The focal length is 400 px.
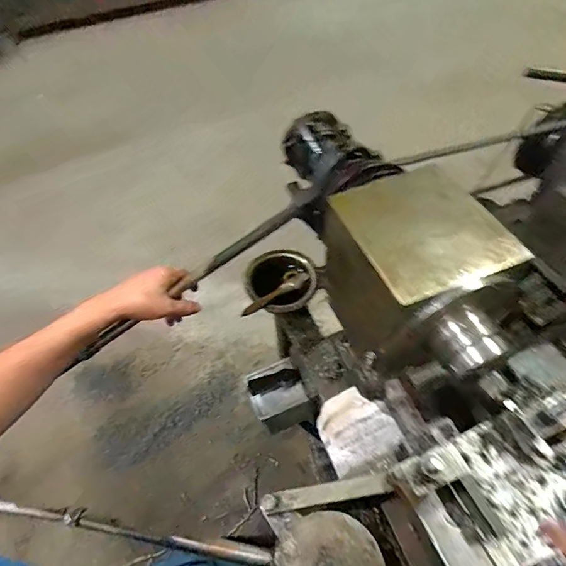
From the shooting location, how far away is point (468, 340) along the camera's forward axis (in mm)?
418

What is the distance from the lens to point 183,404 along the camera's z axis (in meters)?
1.439

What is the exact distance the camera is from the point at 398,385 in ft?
1.729

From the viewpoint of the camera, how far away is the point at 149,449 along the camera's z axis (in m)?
1.343

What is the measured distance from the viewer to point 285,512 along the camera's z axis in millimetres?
402

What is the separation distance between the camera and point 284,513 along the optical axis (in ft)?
1.319

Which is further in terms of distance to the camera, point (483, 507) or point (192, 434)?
point (192, 434)

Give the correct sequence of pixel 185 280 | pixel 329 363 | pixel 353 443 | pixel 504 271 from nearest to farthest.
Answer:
pixel 504 271 → pixel 185 280 → pixel 353 443 → pixel 329 363

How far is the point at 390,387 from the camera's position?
52.7cm

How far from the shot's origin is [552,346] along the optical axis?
101.3 centimetres

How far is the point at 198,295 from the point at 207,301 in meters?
0.043

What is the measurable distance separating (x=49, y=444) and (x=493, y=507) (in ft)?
4.597

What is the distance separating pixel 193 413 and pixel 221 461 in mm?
198

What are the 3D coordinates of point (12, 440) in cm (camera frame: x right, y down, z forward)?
(-89.1, 51.9, 133.3)

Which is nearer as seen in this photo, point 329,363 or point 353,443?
point 353,443

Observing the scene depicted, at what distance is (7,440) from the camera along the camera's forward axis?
4.356 ft

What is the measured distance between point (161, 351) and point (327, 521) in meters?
1.241

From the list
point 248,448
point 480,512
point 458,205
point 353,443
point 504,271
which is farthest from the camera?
point 248,448

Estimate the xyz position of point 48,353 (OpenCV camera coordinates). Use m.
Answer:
(-0.262, 0.078, 0.451)

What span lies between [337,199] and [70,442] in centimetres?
132.6

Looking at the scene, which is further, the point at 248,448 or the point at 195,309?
the point at 248,448

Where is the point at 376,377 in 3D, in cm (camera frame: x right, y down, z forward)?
(12.3, 12.4, 53.2)

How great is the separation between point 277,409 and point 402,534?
32.3 cm
